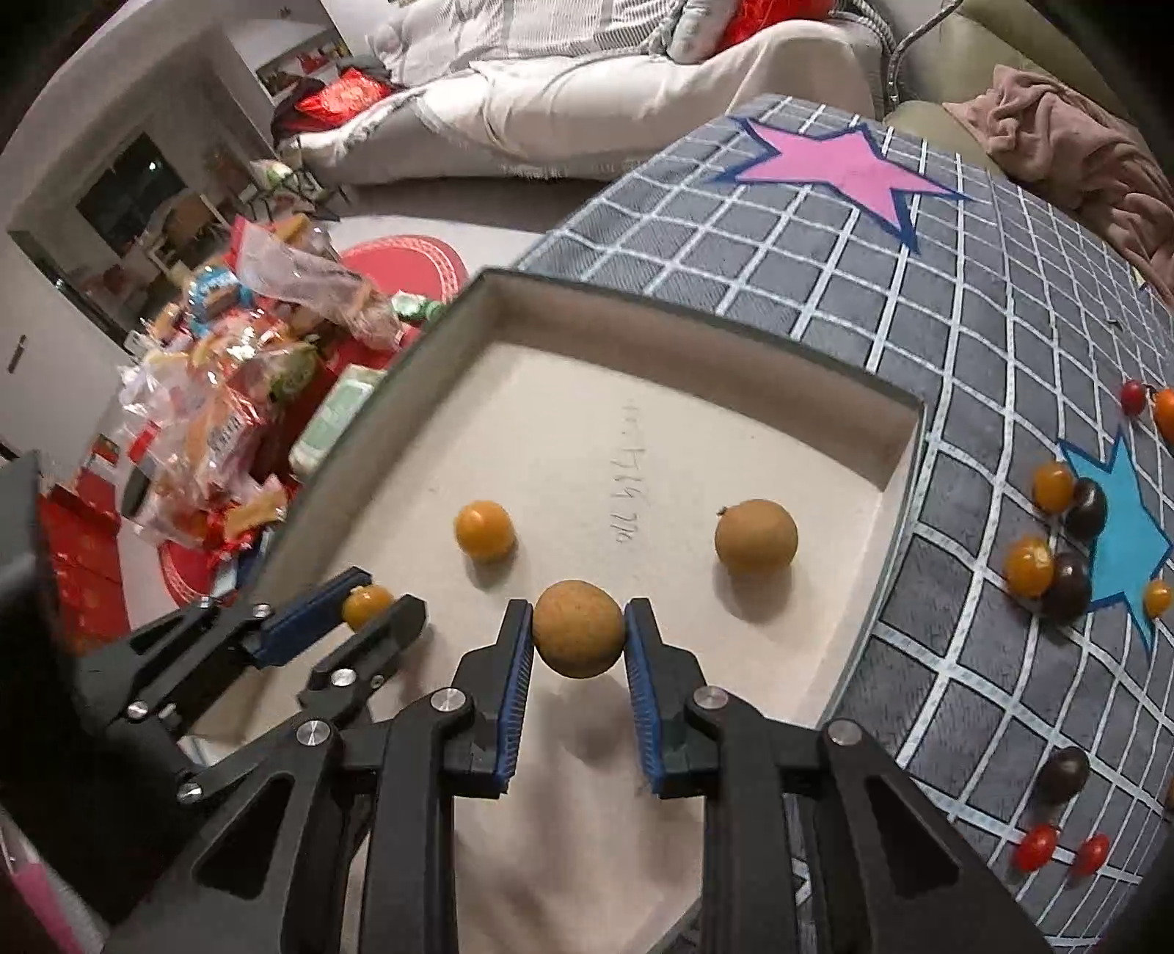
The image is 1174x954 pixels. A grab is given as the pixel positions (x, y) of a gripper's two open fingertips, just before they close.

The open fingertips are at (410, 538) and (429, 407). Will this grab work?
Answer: No

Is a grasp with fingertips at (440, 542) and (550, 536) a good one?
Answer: Yes

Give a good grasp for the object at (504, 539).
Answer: [[456, 583], [529, 495]]

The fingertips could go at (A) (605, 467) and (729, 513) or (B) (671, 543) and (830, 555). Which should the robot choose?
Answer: B

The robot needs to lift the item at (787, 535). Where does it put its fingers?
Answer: [[688, 520], [814, 578]]

